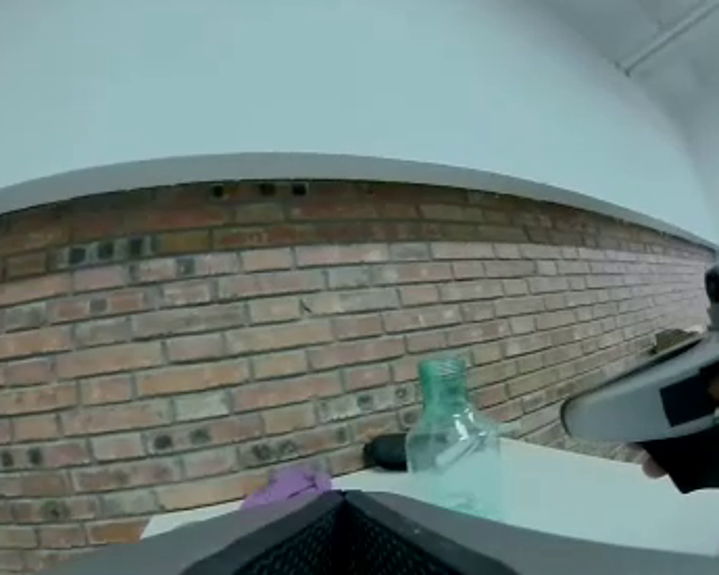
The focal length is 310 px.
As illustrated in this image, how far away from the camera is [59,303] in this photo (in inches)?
19.38

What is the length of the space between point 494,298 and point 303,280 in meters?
0.554

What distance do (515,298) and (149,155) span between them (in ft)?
3.253

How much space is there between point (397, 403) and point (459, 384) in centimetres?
35.2

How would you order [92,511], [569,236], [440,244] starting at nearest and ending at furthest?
[92,511] → [440,244] → [569,236]

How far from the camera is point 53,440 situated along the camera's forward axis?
1.357 feet

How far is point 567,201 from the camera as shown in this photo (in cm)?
104.3

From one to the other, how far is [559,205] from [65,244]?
5.085 feet

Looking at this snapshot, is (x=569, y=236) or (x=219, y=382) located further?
(x=569, y=236)

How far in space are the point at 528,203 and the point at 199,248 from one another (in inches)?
41.54

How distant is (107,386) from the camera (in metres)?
0.488

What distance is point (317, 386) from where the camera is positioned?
0.639 m

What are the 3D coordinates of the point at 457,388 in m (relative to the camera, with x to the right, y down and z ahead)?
(0.125, 0.124, 0.373)

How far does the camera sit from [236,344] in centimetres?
60.4

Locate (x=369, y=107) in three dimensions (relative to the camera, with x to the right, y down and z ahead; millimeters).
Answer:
(28, -426, 711)

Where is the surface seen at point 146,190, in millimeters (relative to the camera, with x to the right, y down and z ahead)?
(-468, -233, 619)

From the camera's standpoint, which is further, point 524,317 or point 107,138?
point 524,317

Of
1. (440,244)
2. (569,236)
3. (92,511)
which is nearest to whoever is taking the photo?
(92,511)

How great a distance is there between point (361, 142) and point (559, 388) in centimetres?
93.5

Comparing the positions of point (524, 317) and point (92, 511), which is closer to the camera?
point (92, 511)

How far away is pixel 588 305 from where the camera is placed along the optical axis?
1069mm

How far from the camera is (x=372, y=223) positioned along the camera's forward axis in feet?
2.611

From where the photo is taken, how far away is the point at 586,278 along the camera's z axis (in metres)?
1.104
